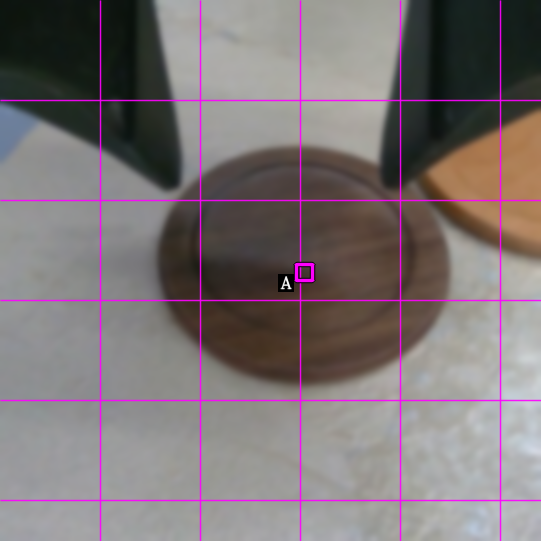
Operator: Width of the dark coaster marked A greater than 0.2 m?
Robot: No.
